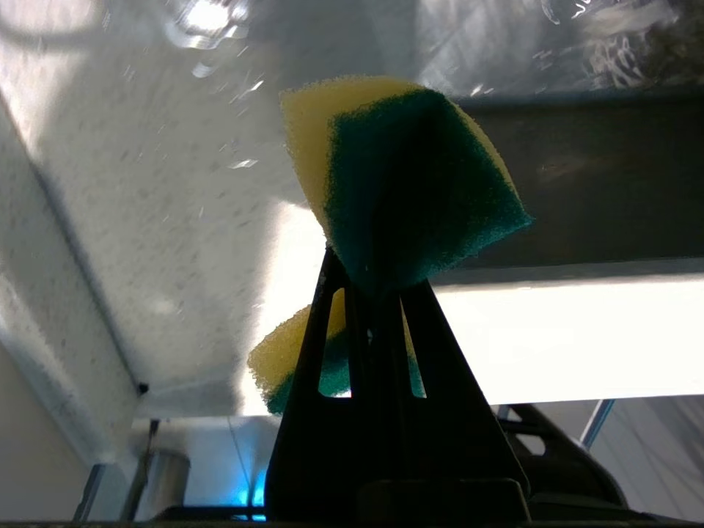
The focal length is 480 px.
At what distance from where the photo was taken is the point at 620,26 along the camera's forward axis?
375 millimetres

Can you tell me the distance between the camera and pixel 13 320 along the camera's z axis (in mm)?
182

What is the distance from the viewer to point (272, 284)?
0.234 meters

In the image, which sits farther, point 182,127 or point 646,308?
point 646,308

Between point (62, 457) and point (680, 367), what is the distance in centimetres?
34.5

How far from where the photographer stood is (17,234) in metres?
0.177

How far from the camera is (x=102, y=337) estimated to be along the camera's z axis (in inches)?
9.39

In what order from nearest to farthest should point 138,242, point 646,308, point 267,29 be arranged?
1. point 267,29
2. point 138,242
3. point 646,308

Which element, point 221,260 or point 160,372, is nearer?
point 221,260

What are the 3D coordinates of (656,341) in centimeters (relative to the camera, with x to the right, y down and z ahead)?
(16.9, 4.3, 27.4)

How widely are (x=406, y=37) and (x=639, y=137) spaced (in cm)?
27.4

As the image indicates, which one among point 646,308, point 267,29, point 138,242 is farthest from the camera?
point 646,308

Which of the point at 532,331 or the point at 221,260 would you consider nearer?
the point at 221,260

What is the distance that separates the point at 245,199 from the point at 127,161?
5.0 centimetres

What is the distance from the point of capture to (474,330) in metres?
0.260

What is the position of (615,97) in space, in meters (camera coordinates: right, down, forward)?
(0.214, -0.136, 0.402)

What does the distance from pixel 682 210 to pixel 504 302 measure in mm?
137

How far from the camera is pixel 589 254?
0.861 feet

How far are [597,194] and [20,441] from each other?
1.124ft

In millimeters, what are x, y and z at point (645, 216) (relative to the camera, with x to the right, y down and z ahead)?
(172, -28, 290)

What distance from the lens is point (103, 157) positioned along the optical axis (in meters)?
0.189

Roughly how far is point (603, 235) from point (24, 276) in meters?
0.287

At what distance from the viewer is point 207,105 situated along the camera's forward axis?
180 mm
